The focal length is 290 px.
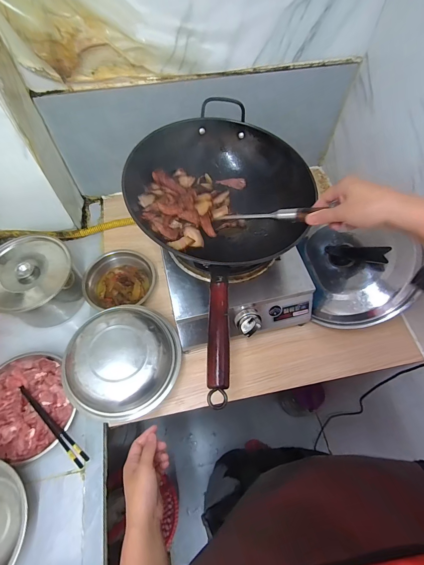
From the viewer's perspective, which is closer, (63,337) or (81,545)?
(81,545)

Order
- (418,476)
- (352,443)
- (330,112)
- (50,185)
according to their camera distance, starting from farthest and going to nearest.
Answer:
(352,443), (330,112), (50,185), (418,476)

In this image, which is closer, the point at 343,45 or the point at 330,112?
the point at 343,45

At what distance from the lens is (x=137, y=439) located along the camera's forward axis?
0.500 metres

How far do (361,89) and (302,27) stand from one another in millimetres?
203

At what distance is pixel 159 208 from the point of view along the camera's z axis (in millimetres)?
540

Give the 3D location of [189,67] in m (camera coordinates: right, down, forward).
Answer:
(-0.050, -0.485, 0.647)

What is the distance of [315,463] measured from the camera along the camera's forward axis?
0.951 ft

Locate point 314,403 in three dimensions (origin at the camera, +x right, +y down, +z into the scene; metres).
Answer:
(0.412, 0.487, 1.149)

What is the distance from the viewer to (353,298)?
2.114 feet

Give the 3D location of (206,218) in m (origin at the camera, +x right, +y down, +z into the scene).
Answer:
(-0.011, -0.123, 0.550)

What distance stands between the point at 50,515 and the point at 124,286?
1.539 feet

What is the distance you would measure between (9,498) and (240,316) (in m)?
0.566

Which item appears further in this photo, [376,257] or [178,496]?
[178,496]

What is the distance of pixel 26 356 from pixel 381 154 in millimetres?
955

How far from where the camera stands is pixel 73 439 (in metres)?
0.572

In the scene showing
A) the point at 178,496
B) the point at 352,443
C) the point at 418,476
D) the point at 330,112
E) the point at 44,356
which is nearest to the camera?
the point at 418,476

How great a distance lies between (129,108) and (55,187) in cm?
27.2

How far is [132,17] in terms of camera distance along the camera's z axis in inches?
22.09

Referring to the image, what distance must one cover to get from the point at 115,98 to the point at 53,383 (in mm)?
673

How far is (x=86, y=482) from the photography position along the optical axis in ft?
1.796

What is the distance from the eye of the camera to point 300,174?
567 mm

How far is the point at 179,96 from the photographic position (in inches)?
27.32
